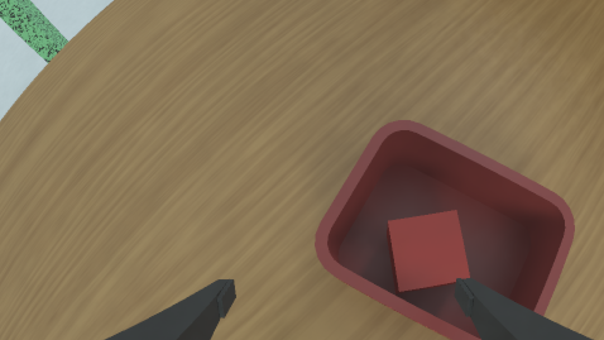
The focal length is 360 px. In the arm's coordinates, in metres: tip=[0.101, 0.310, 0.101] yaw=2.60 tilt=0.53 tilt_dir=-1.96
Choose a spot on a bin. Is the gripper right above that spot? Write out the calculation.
Bin: at (492, 214)
Where the gripper would land: (356, 295)
Gap right in the picture ≈ 0.092 m
Gap up in the picture ≈ 0.048 m
Picture right, in the arm's axes = (cos(yaw), sin(yaw)) = (cos(2.60), sin(2.60)) = (-0.857, 0.516)
Picture up, in the arm's axes = (-sin(yaw), cos(yaw)) = (-0.516, -0.857)
Move = gap right * picture right + gap up * picture up = 0.092 * (-0.857, 0.516) + 0.048 * (-0.516, -0.857) = (-0.104, 0.006) m
Goal = tip + move = (0.101, 0.310) + (-0.104, 0.006) = (-0.003, 0.316) m
Distance to move = sqrt((-0.104)^2 + 0.006^2) = 0.104 m
Lined up (within 0.02 m)? 0.104 >= 0.02, so no
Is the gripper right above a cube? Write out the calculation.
Cube: at (426, 252)
Where the gripper would land: (356, 295)
Gap right in the picture ≈ 0.040 m
Gap up in the picture ≈ 0.021 m
Picture right, in the arm's axes = (cos(yaw), sin(yaw)) = (cos(2.60), sin(2.60)) = (-0.857, 0.516)
Picture up, in the arm's axes = (-sin(yaw), cos(yaw)) = (-0.516, -0.857)
Move = gap right * picture right + gap up * picture up = 0.040 * (-0.857, 0.516) + 0.021 * (-0.516, -0.857) = (-0.045, 0.003) m
Goal = tip + move = (0.101, 0.310) + (-0.045, 0.003) = (0.056, 0.313) m
Distance to move = sqrt((-0.045)^2 + 0.003^2) = 0.045 m
Lined up (within 0.02 m)? 0.045 >= 0.02, so no
